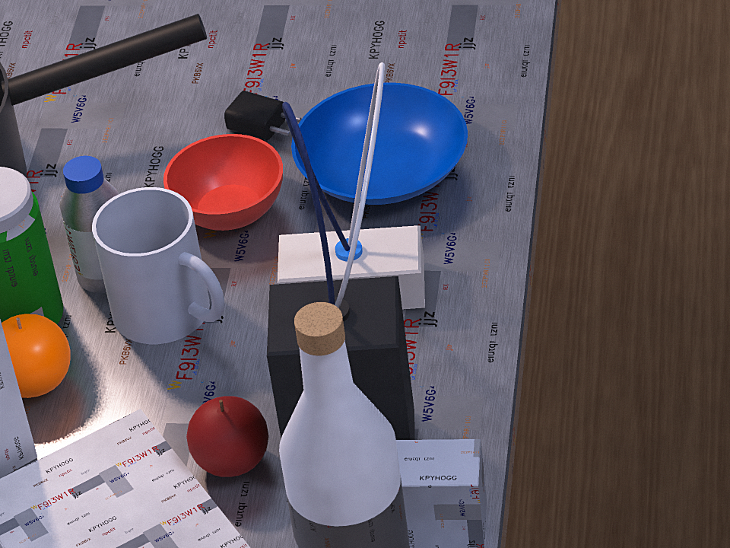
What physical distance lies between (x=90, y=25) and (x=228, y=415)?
1.868 feet

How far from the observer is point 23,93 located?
2115 mm

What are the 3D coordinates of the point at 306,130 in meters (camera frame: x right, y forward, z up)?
(-0.048, 2.142, 0.119)

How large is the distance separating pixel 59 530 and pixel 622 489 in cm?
123.0

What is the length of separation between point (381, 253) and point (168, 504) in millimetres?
273

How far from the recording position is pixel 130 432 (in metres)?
1.934

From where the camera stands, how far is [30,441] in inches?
75.75

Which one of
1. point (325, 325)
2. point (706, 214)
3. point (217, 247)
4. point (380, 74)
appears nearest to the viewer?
point (325, 325)

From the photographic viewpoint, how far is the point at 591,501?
117.12 inches

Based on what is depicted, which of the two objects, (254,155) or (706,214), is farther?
(706,214)

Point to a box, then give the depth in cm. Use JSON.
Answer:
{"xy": [443, 492], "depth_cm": 179.4}

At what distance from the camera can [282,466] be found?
1662mm

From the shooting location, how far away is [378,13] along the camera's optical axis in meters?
2.290

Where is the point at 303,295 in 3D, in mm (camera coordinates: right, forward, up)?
(-43, 1830, -15)

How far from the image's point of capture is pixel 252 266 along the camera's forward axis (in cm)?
206.9

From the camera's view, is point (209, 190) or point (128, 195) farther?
point (209, 190)

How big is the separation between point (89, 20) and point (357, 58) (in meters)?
0.256

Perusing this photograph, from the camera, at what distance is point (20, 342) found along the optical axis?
194.7cm
